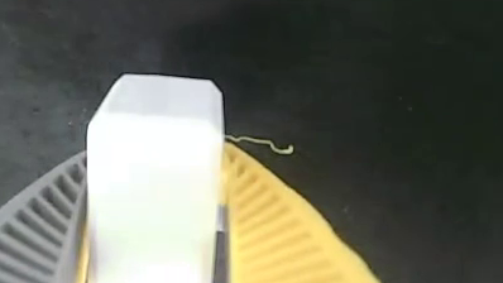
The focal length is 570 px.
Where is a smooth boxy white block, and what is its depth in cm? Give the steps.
Pixel: (157, 126)
Endpoints: (89, 229), (215, 229)
Span in the image = 215 - 89 = 126 px
True span ≈ 2.4 cm
Depth = focal length × true span / span in the image = 570 × 2.4 / 126 = 10.9 cm
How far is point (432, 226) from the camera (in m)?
0.150
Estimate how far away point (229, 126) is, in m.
0.151
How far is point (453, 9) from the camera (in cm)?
13.4
